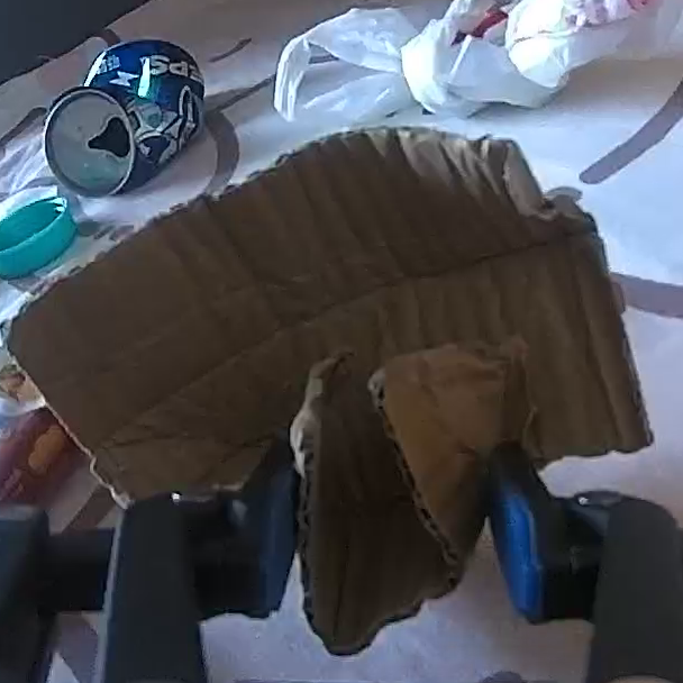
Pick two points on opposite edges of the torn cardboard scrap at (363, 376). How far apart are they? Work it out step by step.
Physical span ~ 7.1 cm
Endpoints: (234, 187), (474, 539)
Apparent span = sqrt((474 - 234)**2 + (539 - 187)**2) = 426 px
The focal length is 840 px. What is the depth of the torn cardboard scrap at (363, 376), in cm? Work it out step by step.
Distance = focal length * physical span / apparent span = 840 * 7.1 / 426 = 14.0 cm
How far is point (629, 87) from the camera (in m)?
0.33
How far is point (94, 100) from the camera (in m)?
0.39
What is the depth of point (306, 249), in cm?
14.6
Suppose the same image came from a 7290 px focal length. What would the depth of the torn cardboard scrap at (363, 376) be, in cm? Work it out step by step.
Distance = focal length * physical span / apparent span = 7290 * 7.1 / 426 = 121.5 cm
